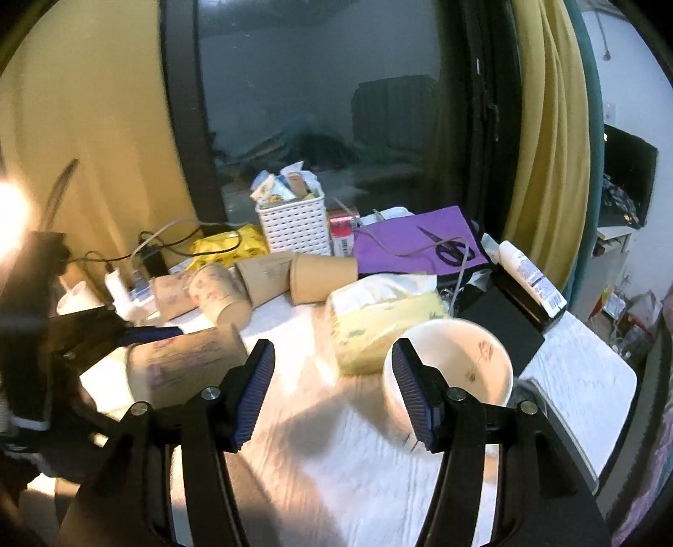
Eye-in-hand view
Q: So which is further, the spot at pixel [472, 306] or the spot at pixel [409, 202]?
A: The spot at pixel [409, 202].
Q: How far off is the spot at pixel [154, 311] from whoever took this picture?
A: 351 mm.
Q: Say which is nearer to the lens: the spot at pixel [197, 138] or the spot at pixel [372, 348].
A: The spot at pixel [372, 348].
